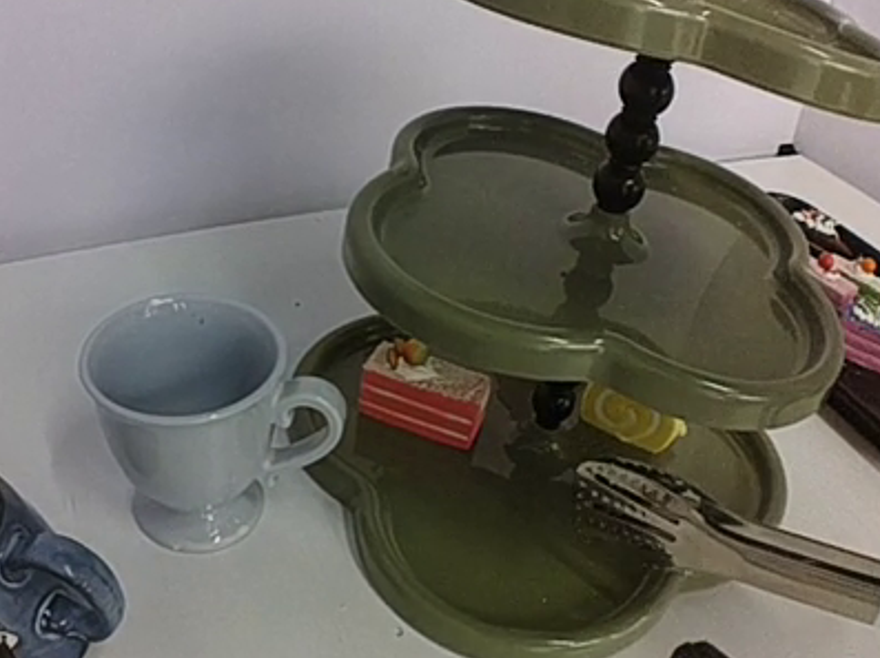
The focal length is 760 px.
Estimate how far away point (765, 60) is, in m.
0.180
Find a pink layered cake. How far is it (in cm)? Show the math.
Location: (415, 393)
Opposite edges: (365, 369), (485, 414)
Size in the image = sqrt((485 - 365)^2 + (414 - 369)^2) = 128 px
Physical size ≈ 6.8 cm
Distance = focal length * physical size / size in the image = 760 * 6.8 / 128 = 40.4 cm
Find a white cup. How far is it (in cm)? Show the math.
Location: (182, 375)
Opposite edges: (127, 474), (273, 329)
Size in the image = sqrt((273 - 127)^2 + (474 - 329)^2) = 206 px
Physical size ≈ 8.9 cm
Distance = focal length * physical size / size in the image = 760 * 8.9 / 206 = 32.8 cm
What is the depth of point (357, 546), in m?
0.346
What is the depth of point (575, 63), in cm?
65.4
